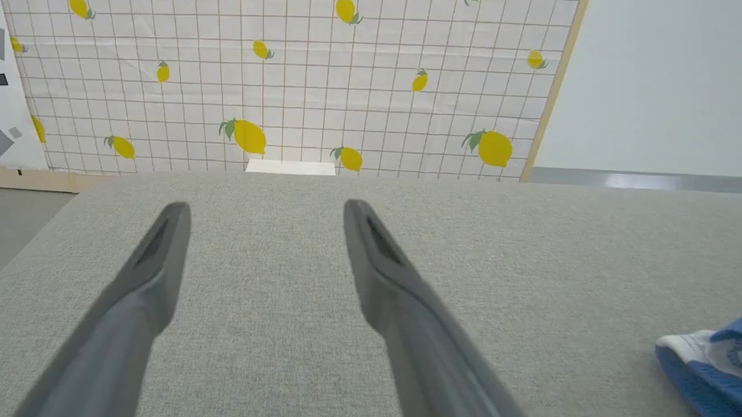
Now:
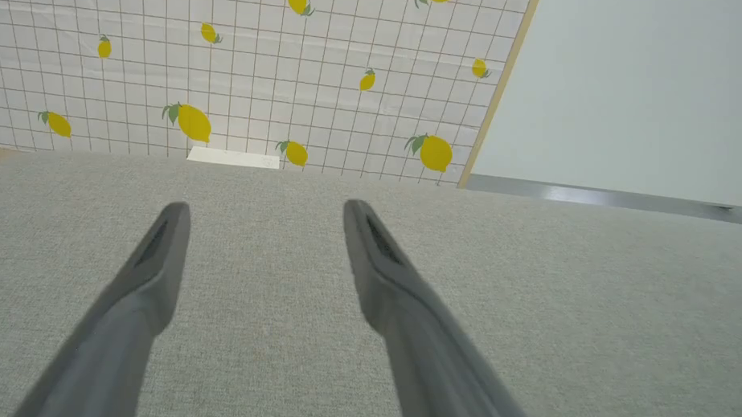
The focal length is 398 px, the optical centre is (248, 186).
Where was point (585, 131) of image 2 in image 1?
[651, 114]
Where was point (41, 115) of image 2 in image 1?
[107, 140]
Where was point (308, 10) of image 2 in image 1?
[356, 19]
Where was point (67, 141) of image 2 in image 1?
[132, 163]
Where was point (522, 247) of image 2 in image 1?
[613, 236]
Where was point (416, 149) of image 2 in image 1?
[473, 145]
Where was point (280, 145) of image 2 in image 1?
[335, 152]
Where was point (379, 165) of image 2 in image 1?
[436, 164]
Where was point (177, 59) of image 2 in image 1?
[231, 76]
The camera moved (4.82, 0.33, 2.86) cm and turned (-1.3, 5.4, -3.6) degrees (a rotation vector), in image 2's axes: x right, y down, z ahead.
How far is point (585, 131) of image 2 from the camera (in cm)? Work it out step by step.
Same point in image 1: (651, 114)
Lens distortion: too large to triangulate
Depth by eye: about 107.5 cm
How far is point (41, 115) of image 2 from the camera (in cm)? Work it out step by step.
Same point in image 1: (107, 140)
Lens distortion: small
Without the rotation = (107, 140) rotated by (1.3, -5.4, 3.6) degrees = (66, 118)
Parallax in x = 66 - 41 = 25 px
Pixels from centre = 66 - 248 = -182 px
Depth = (focal length * move right - pixels from centre * move ahead) / parallax = (398 * 4.82 - (-182) * 2.86) / 25 = (1918.36 - (-520.52)) / 25 = 2438.88 / 25 = 97.6 cm
